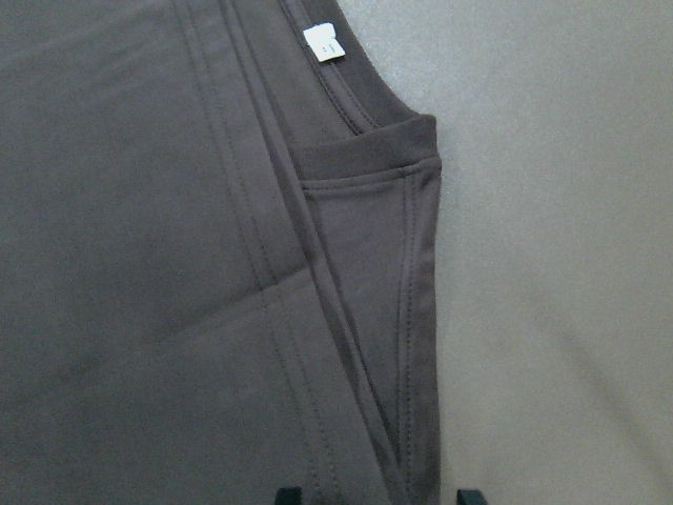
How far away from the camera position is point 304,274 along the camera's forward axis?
18.5 centimetres

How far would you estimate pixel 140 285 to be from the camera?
0.620ft

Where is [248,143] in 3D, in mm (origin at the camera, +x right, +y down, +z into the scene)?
(-37, -45, 202)

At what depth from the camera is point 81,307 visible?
188 millimetres

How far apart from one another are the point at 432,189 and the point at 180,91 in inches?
4.64

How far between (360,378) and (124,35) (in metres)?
0.187

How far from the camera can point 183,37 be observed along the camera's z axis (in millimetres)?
221

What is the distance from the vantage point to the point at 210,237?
19.2 centimetres

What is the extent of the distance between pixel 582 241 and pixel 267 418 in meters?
0.132

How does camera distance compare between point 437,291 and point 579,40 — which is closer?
point 437,291

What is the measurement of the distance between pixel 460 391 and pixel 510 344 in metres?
0.025

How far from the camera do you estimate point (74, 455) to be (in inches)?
6.80

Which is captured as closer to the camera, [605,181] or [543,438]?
[543,438]

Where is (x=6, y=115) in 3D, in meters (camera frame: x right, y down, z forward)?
(-0.149, -0.061, 0.217)

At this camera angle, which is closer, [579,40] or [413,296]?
[413,296]

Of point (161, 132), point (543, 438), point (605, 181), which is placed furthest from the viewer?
point (161, 132)

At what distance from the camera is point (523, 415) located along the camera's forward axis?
166 millimetres

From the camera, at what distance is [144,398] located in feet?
0.579

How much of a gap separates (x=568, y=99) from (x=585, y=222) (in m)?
0.053

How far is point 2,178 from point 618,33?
0.885 feet

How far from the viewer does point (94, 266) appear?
0.633ft

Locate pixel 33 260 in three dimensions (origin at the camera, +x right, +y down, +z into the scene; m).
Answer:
(-0.123, 0.004, 0.196)

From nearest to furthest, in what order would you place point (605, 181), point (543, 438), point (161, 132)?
point (543, 438) < point (605, 181) < point (161, 132)
